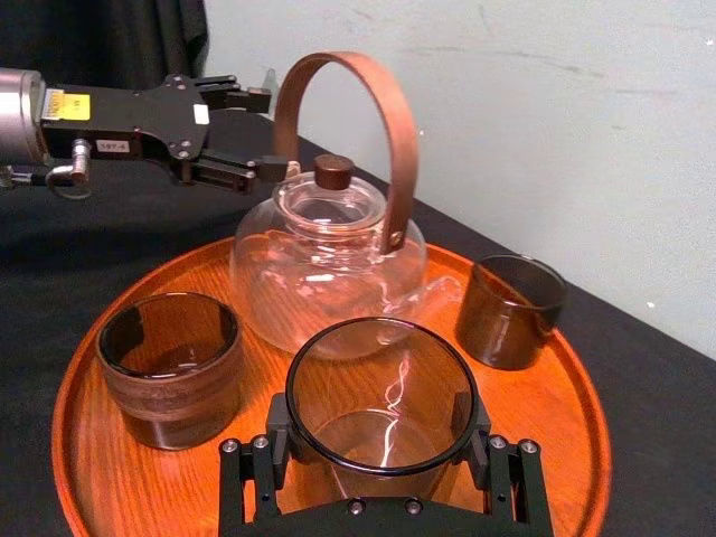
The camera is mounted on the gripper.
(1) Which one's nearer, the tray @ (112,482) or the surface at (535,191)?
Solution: the tray @ (112,482)
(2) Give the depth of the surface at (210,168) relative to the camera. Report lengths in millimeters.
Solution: 298 mm
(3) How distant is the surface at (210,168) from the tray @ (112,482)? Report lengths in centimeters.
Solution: 19.6 cm
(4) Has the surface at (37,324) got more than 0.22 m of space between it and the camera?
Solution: yes
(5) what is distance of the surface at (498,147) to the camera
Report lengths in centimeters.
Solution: 46.8 cm
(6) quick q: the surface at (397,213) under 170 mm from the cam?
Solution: no
